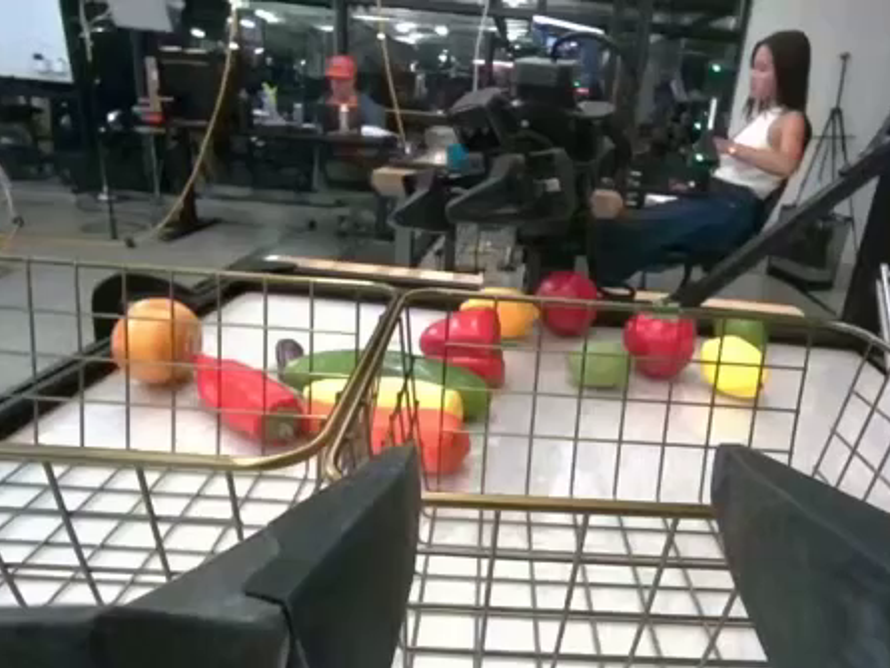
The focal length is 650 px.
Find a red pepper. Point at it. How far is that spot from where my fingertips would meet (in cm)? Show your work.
Where the fingertips would meet: pixel (566, 478), depth ≈ 11.0 cm
Red pepper: pixel (254, 405), depth ≈ 45.2 cm
Ahead = object depth - fingertip depth = 45.2 - 11.0 = 34.2 cm
Right of the fingertips ≈ -18.7 cm
Down from the fingertips ≈ 0.9 cm
Straight-line distance = √(ahead² + right² + down²) = √(34.2² + (-18.7)² + 0.9²) = 39.0 cm
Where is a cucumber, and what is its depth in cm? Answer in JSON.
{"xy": [326, 365], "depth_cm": 51.8}
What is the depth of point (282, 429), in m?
0.448
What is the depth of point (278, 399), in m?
0.448
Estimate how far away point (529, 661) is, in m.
0.298
